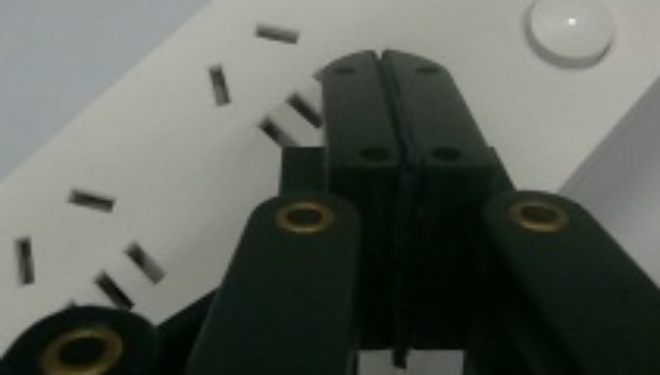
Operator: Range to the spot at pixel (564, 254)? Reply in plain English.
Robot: I'd estimate 7.0 centimeters.
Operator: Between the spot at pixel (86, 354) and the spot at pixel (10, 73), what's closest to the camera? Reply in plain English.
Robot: Closer: the spot at pixel (86, 354)
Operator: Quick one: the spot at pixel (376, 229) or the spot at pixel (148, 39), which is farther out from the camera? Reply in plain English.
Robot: My answer is the spot at pixel (148, 39).
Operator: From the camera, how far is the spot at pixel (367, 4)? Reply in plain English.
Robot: It's 11.9 centimeters away.
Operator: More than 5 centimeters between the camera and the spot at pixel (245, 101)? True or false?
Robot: True.
